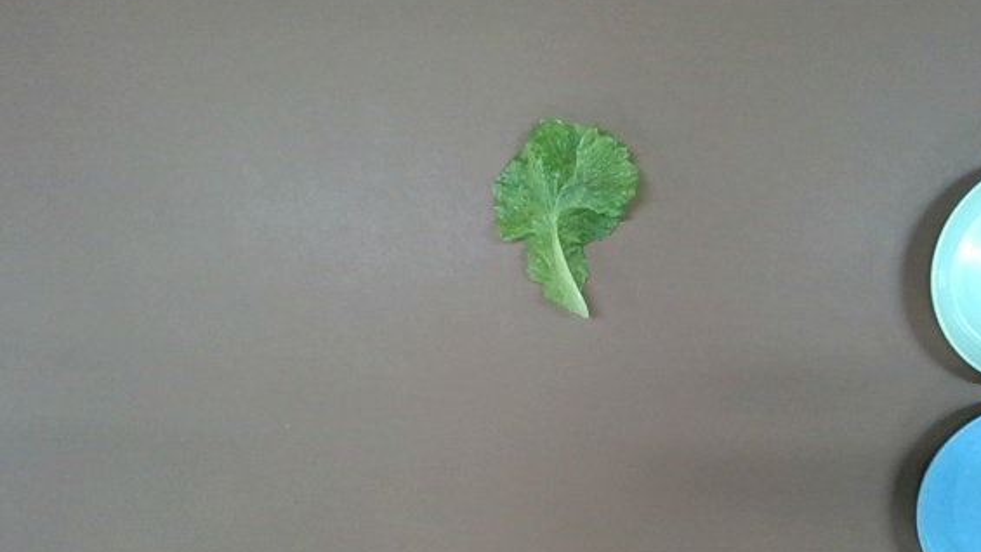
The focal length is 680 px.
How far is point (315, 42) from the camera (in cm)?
59.4
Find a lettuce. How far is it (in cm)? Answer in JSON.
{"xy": [565, 191], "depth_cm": 59.1}
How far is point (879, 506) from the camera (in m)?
0.625
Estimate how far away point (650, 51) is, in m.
0.580
